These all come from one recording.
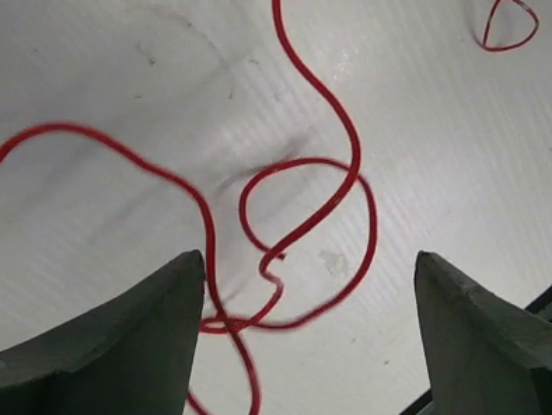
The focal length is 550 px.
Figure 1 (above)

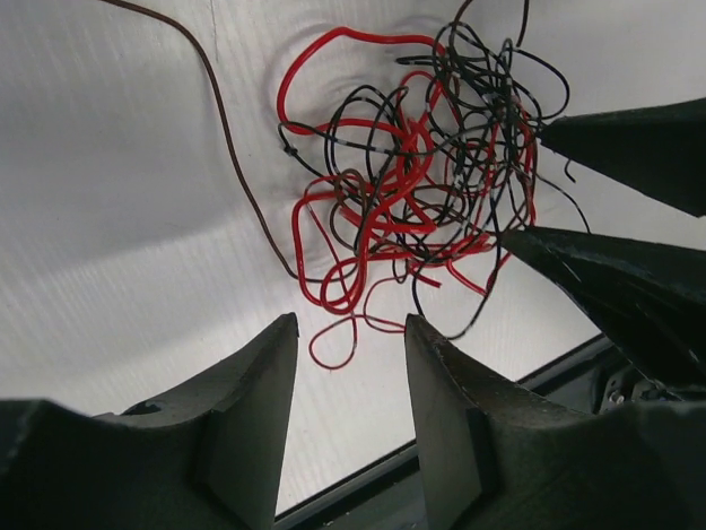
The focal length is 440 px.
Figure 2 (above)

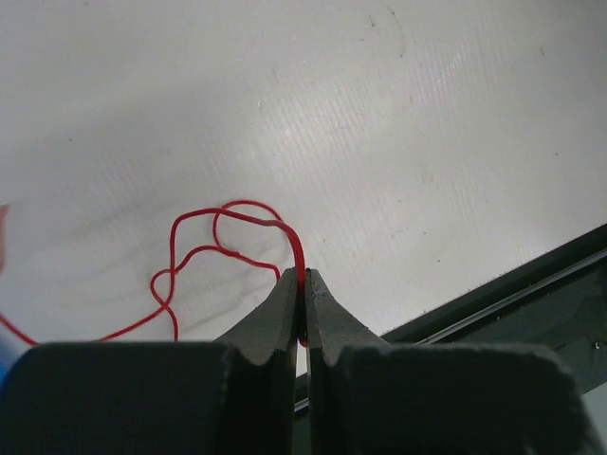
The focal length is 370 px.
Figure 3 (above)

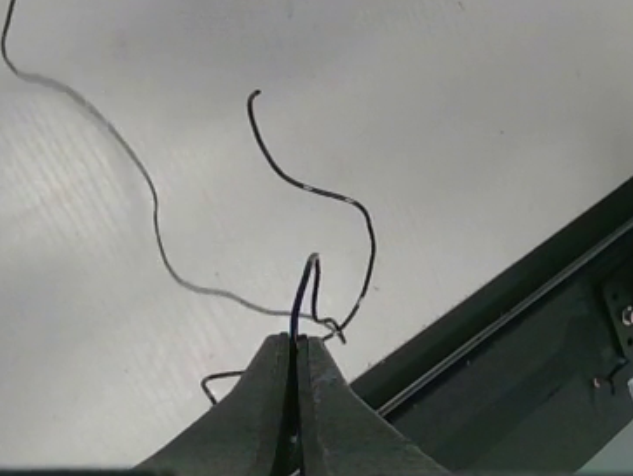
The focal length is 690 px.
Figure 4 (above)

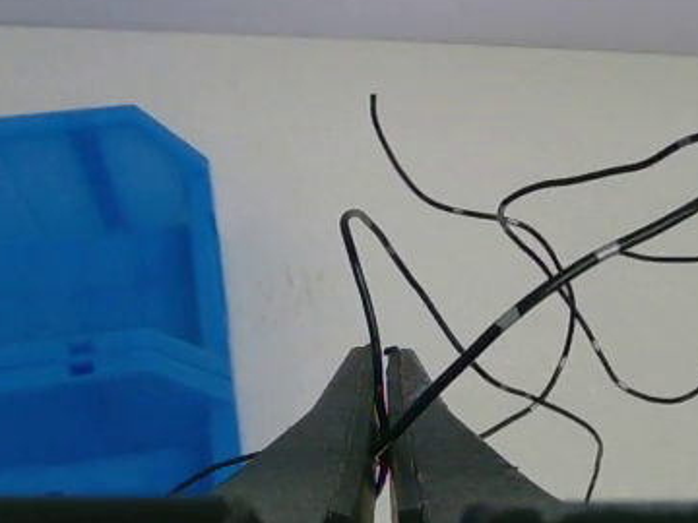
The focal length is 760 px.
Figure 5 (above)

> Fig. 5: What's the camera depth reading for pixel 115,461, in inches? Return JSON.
{"answer_in": 17.2}
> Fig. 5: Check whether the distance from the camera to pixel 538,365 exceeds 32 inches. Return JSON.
{"answer": false}
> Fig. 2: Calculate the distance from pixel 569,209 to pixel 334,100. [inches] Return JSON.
{"answer_in": 6.9}
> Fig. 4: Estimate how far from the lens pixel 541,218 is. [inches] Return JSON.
{"answer_in": 18.6}
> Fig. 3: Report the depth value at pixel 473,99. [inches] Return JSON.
{"answer_in": 11.2}
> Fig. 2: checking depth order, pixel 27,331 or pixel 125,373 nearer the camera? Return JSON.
{"answer": "pixel 27,331"}
